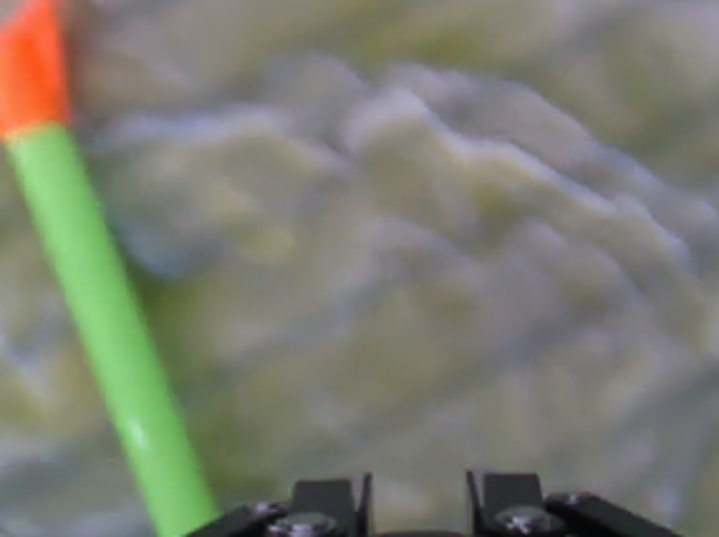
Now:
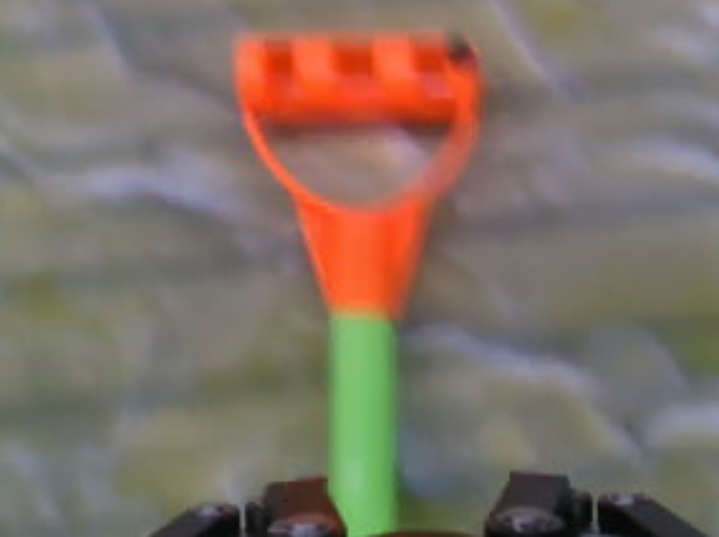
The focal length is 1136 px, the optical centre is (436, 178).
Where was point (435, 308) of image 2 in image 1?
[112, 105]
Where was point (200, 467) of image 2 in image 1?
out of view
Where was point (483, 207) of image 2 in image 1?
out of view
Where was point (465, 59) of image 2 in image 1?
out of view
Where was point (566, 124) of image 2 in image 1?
out of view
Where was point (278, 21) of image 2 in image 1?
out of view
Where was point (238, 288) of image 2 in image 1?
out of view
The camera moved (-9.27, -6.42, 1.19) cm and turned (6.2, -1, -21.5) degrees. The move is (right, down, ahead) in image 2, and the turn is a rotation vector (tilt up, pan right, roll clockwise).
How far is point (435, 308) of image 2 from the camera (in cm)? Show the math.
Same point in image 1: (112, 105)
Lens distortion: small
Without the rotation = (112, 105) rotated by (-6.2, 1, 21.5) degrees = (161, 116)
Shift in x = 161 − 435 = -274 px
Pixels from centre = 161 − 436 = -275 px
Depth = (focal length × move right − pixels from centre × move ahead) ÷ shift = (1136 × (-9.27) − (-275) × 1.19) ÷ (-274) = (-10530.72 − (-327.25)) ÷ (-274) = -10203.47 ÷ (-274) = 37.2 cm
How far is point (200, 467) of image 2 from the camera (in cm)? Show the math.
Same point in image 1: out of view, so can't triangulate
Depth ≈ 37.6 cm
